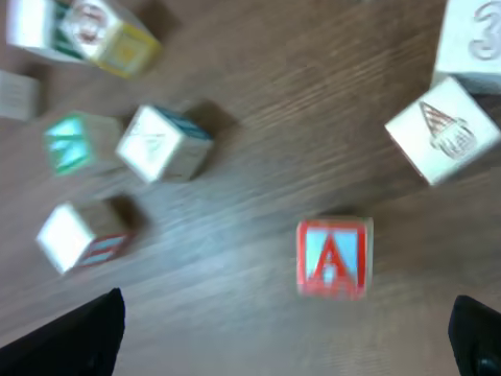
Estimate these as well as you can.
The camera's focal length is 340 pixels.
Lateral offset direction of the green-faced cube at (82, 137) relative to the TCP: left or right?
Left
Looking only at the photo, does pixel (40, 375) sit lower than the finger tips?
Yes
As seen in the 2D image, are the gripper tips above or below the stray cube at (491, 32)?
Below
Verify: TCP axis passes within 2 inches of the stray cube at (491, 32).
No
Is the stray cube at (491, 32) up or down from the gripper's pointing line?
Up
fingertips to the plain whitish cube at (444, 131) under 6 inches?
Yes
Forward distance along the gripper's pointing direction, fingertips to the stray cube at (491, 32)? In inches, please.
2.5 inches
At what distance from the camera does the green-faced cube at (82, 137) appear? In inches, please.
7.4 inches
